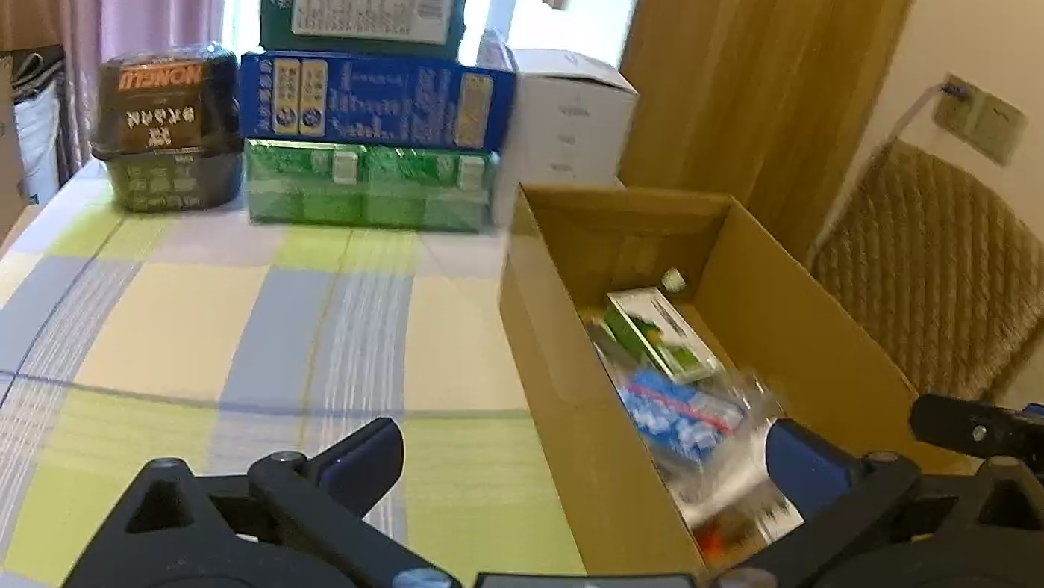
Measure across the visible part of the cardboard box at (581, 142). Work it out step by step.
Physical size ≈ 12.8 cm
Endpoints: (507, 135), (623, 147)
Size in the image = √((623 - 507)² + (147 - 135)²) = 117 px
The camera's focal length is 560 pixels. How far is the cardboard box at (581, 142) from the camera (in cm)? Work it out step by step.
Depth = focal length · physical size / size in the image = 560 · 12.8 / 117 = 61.3 cm
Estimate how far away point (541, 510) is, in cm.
34.8
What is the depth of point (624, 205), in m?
0.47
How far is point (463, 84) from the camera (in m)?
0.50
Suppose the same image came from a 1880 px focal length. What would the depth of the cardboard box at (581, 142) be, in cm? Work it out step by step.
Depth = focal length · physical size / size in the image = 1880 · 12.8 / 117 = 205.7 cm
